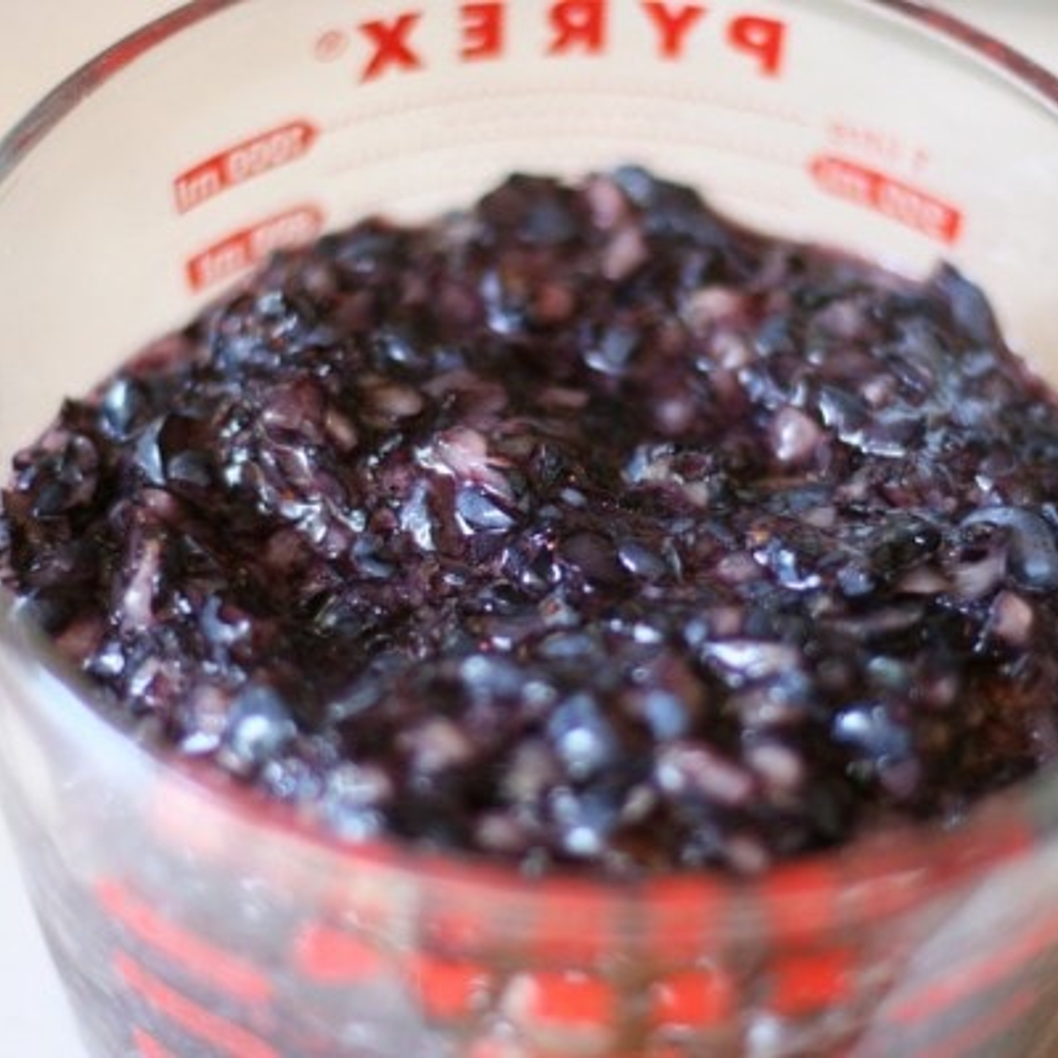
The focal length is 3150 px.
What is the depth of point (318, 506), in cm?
32.6
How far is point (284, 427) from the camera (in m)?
0.331
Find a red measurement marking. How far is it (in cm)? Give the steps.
Position in the image: (183, 945)
Opposite edges: (96, 890), (271, 998)
Span in pixels = √((271 − 96)² + (998 − 890)²) = 206 px
Real span ≈ 1.9 cm
Distance = focal length × real span ÷ span in pixels = 3150 × 1.9 ÷ 206 = 29.1 cm
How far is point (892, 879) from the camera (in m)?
0.264
